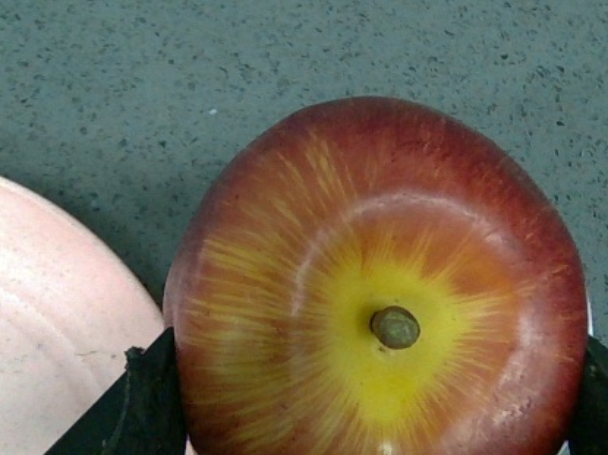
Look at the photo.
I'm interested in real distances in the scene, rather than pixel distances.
The direct distance between point (586, 407) and point (239, 362) works out to 5 cm.
Between point (25, 204) and point (586, 407), the more distant from the lens is point (25, 204).
Point (179, 60) sits deeper in the scene than point (239, 362), by 15 cm.
Judging by eye, point (561, 114) is 24 cm from the camera.
Along the camera's viewing axis, point (318, 40) is 24 cm out.
